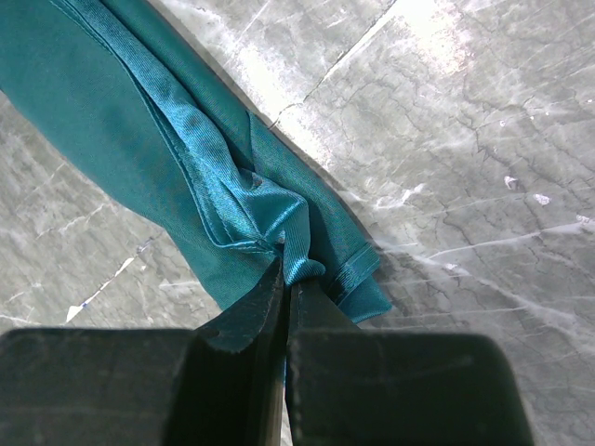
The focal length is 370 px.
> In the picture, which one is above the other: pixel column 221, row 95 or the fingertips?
Pixel column 221, row 95.
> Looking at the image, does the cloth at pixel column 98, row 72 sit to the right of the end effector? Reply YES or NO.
NO.
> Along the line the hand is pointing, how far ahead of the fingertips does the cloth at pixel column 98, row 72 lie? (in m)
0.074 meters.
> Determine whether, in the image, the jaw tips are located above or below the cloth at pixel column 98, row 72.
Below.
